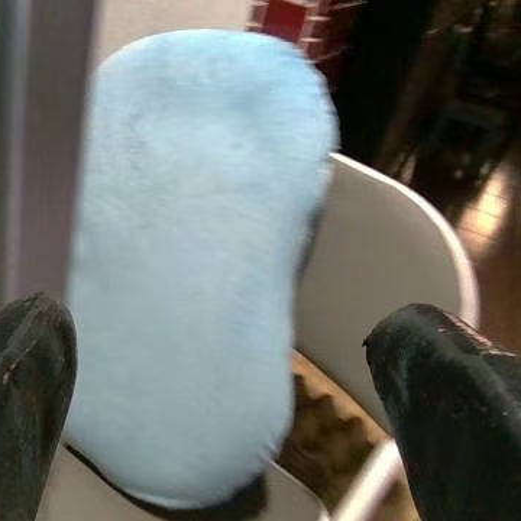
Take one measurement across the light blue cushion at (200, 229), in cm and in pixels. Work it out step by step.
True span: about 41.3 cm
Endpoints: (167, 506), (224, 31)
Apparent span = sqrt((224 - 167)^2 + (506 - 31)^2) = 478 px
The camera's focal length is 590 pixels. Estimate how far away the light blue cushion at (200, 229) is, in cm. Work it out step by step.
Distance = focal length * true span / apparent span = 590 * 41.3 / 478 = 51.0 cm
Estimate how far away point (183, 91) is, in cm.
49.5
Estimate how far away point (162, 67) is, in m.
0.51
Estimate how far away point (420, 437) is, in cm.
8.4
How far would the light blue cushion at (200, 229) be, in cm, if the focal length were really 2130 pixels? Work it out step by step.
Distance = focal length * true span / apparent span = 2130 * 41.3 / 478 = 184.0 cm
